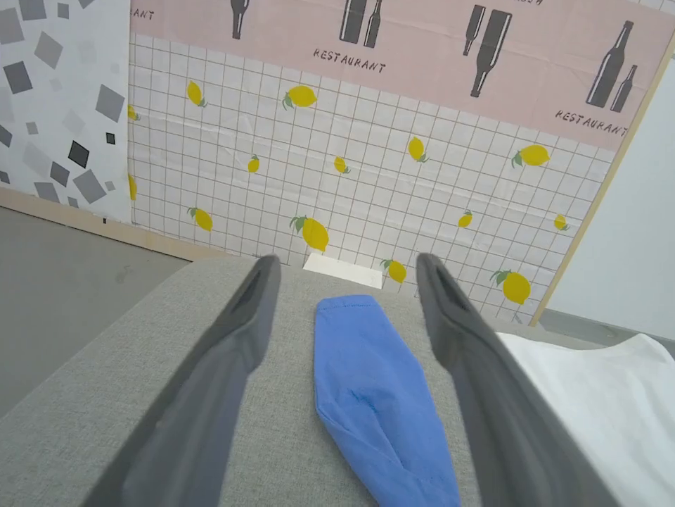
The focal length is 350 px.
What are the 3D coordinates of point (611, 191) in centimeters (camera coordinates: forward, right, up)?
(101.5, 81.9, 18.4)

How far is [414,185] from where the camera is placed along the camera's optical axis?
918mm

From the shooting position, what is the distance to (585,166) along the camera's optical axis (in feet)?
2.757

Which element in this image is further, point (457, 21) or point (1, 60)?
point (1, 60)

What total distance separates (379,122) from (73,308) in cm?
90.9

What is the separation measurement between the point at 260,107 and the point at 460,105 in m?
0.505

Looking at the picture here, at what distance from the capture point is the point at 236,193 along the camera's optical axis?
1002 mm

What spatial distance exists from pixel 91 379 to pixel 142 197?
921 millimetres

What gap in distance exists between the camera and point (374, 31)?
2.564 feet

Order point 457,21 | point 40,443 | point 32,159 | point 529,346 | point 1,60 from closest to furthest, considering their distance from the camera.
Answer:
1. point 40,443
2. point 529,346
3. point 457,21
4. point 1,60
5. point 32,159

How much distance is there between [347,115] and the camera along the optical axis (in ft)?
2.844

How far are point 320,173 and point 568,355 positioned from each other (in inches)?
27.83

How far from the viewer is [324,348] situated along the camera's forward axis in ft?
1.154

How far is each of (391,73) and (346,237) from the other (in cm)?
44.3

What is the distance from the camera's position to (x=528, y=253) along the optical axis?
947mm

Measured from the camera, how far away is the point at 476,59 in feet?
2.562

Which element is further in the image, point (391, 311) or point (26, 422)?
point (391, 311)

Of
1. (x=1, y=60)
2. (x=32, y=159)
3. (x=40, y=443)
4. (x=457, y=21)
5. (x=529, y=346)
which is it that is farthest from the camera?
(x=32, y=159)

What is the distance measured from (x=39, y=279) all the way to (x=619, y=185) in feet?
5.524

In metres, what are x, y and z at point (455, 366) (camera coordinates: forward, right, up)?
(0.099, 0.034, -0.032)

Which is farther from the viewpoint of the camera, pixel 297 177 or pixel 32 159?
pixel 32 159

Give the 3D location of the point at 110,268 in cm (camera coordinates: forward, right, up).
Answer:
(102.8, -68.8, -4.5)

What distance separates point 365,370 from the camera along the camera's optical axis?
33.1 cm
